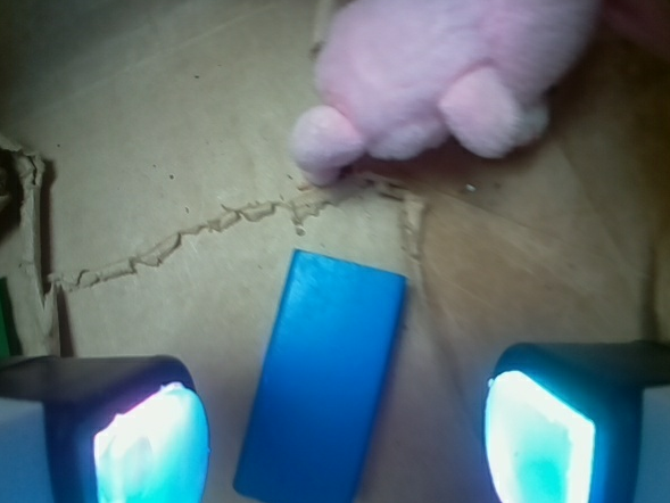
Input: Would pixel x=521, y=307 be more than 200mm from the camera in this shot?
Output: No
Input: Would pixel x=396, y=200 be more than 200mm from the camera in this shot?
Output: No
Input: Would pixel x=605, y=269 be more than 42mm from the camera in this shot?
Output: Yes
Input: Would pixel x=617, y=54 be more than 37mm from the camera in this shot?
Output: Yes
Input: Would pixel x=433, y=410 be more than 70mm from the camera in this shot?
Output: Yes
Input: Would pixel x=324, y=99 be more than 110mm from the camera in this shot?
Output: No
